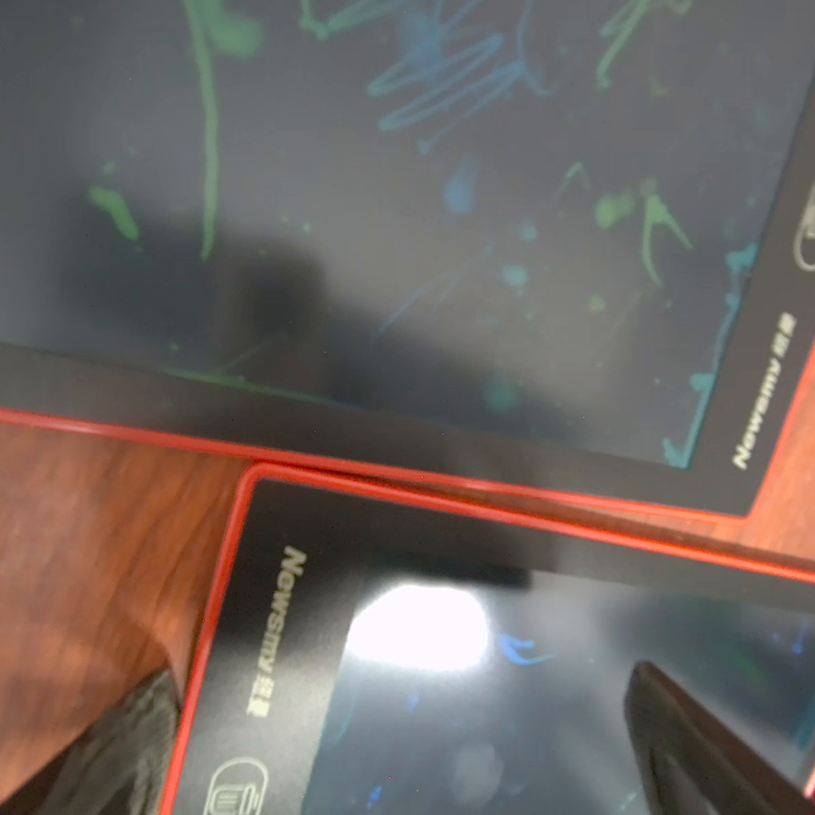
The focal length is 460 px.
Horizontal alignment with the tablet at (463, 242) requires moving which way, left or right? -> Right
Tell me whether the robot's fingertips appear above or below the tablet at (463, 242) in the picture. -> Below
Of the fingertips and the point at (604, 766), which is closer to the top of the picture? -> The fingertips
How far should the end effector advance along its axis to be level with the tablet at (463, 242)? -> 0.028 metres
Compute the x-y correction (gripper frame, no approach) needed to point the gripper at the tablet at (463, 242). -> 0.011 metres to the right and 0.077 metres up
